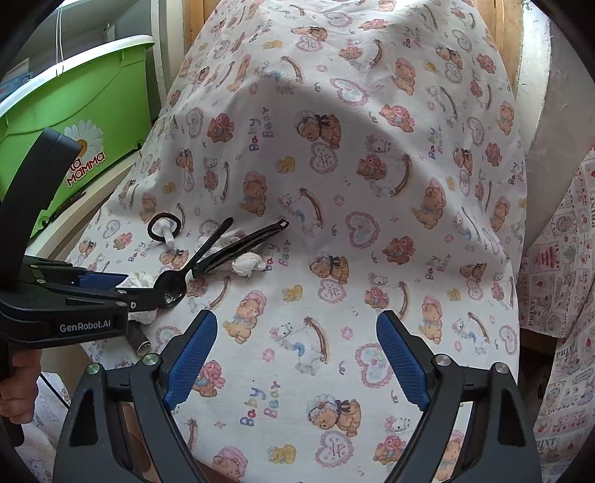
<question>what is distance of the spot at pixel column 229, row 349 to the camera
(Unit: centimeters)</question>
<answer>15.8 centimeters.</answer>
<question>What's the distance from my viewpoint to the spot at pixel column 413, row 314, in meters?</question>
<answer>0.177 meters.</answer>
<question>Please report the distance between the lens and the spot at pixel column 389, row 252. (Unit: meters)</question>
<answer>0.208 meters.</answer>
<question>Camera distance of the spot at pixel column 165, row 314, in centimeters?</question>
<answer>17.4 centimeters.</answer>
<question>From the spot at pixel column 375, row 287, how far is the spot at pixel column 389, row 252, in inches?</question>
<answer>1.5 inches.</answer>
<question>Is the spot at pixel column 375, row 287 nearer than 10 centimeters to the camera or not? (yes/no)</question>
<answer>No.</answer>
